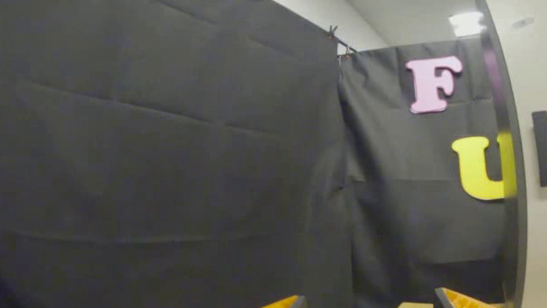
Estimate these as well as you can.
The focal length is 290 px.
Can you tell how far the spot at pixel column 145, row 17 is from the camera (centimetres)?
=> 90.9 centimetres
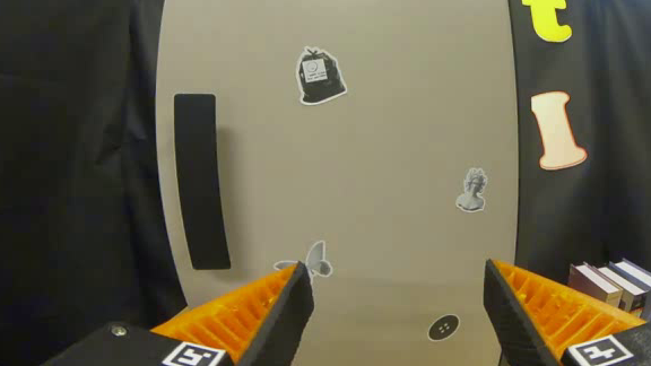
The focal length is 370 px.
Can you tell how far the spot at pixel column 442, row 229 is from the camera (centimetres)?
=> 33.8 centimetres
